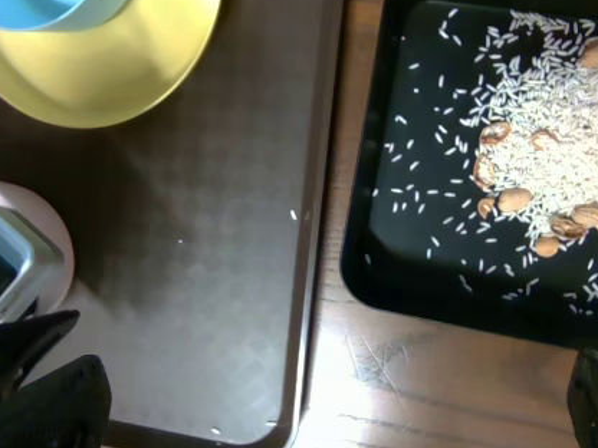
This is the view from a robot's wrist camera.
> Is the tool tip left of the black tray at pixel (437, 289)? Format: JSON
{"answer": true}
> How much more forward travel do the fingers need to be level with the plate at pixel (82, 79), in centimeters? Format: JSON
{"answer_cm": 23.9}
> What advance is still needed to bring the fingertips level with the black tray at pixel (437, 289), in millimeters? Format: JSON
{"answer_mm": 175}
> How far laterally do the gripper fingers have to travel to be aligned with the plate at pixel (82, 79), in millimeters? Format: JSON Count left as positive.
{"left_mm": 162}
